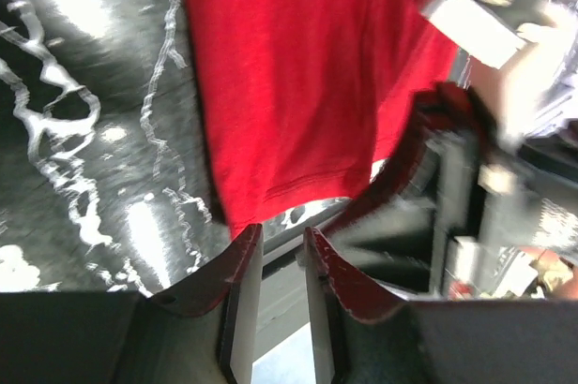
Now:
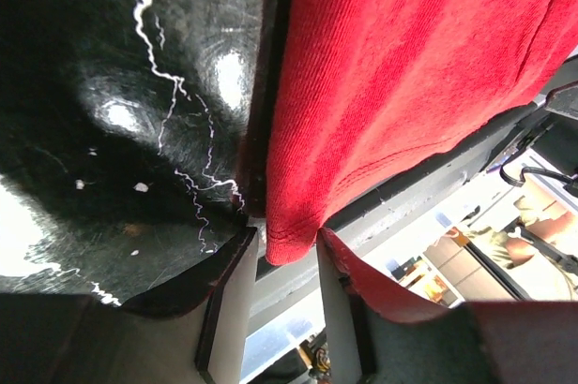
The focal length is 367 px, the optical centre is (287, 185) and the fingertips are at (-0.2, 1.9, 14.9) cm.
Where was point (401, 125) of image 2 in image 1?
[298, 154]
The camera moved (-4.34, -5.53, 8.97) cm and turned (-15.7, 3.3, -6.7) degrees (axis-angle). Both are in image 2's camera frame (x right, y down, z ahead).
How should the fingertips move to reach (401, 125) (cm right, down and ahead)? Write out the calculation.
In image 1: (298, 154)
Lens distortion: small
Without the rotation = (298, 154) rotated by (15.7, -3.3, 6.7) degrees = (287, 48)
Shift in x = 287 - 401 = -114 px
Pixels from centre = 287 - 287 = 0 px
Depth = (focal length * move right - pixels from centre * move ahead) / shift = (367 * (-4.34) - 0 * 8.97) / (-114) = (-1592.78 - 0) / (-114) = -1592.78 / (-114) = 14.0 cm
Right of the camera = (x - centre x) * depth / focal length = (401 - 287) * 14.0 / 367 = 4.3 cm
Down from the camera = (y - centre y) * depth / focal length = (125 - 185) * 14.0 / 367 = -2.3 cm
Offset = (right, down, depth) - fingertips = (4.3, -2.3, 14.0) - (-0.2, 1.9, 14.9) = (4.5, -4.2, -0.9) cm
Would closing now pinch that exact spot? no
